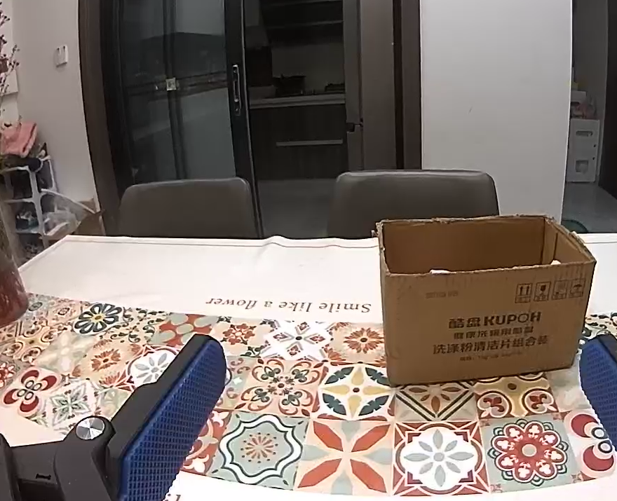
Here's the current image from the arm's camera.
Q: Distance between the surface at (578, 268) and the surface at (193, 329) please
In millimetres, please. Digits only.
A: 531
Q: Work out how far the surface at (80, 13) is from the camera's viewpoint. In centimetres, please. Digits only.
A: 163.2
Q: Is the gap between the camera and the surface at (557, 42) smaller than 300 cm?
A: yes
